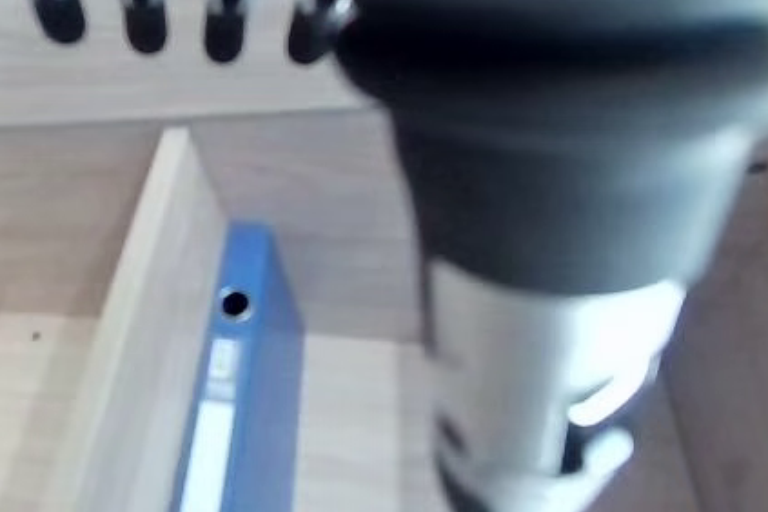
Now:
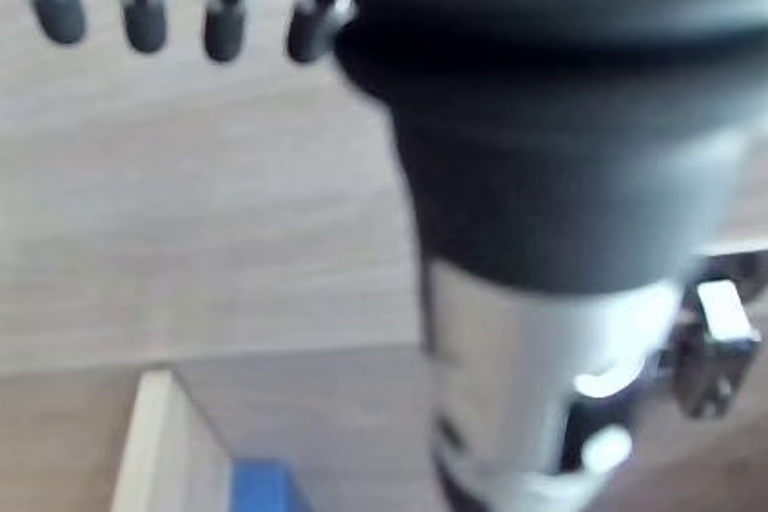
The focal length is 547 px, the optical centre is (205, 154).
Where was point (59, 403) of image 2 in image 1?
[89, 158]
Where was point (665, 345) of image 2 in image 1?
hidden
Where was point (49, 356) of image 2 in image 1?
[87, 110]
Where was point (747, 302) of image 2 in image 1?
hidden
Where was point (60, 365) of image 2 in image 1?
[95, 120]
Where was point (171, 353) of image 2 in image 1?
[188, 112]
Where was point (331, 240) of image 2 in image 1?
hidden
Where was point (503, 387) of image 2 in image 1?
on the gripper
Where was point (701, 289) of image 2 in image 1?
hidden
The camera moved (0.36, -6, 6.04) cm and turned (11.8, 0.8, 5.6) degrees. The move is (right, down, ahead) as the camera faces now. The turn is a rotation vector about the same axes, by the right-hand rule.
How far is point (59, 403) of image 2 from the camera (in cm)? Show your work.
Match in image 1: (89, 158)
Lens distortion: small
Corrected for the turn = (89, 158) rotated by (-11.8, -0.8, -5.6) degrees = (85, 285)
Parallax in y = 285 - 403 = -118 px
Pixels from centre = 285 - 154 = 131 px
Depth = (focal length * move down - pixels from centre * move ahead) / parallax = (547 * (-6) - 131 * 6.04) / (-118) = (-3282 - 791.24) / (-118) = -4073.24 / (-118) = 34.5 cm
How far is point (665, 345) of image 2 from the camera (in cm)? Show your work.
Match in image 1: hidden, so can't triangulate
Depth by eye: about 25.3 cm
